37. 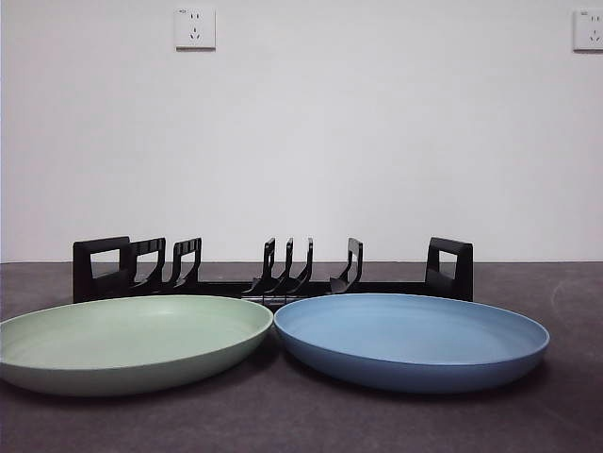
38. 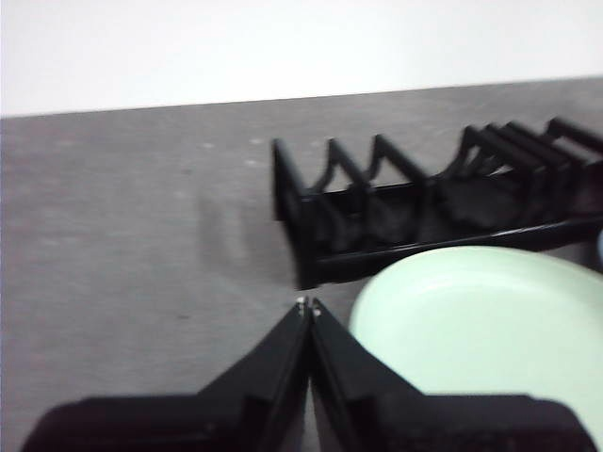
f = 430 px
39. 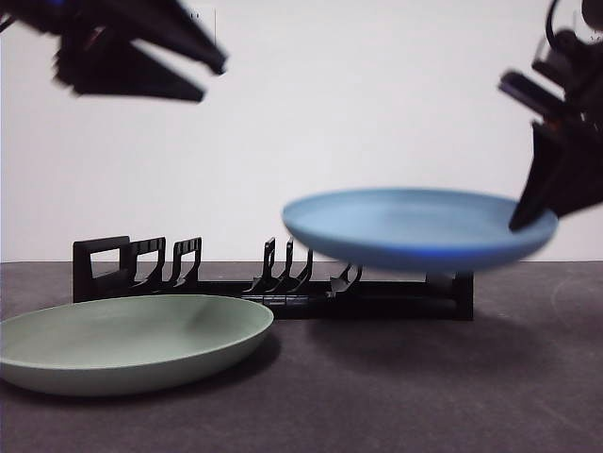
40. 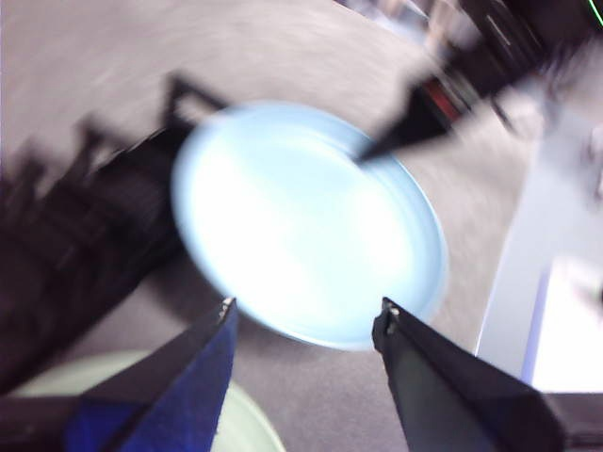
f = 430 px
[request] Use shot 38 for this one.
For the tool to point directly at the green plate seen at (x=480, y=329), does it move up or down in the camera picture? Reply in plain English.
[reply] Looks like down.
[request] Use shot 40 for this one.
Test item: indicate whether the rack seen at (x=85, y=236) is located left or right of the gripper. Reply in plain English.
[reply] Should be left.
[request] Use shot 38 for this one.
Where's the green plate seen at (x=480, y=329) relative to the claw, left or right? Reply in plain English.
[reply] Right, that's it.
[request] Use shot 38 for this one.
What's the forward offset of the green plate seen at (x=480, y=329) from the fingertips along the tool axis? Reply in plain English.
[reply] Roughly 13.3cm.
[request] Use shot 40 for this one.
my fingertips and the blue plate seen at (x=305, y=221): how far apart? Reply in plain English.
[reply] approx 22.2cm
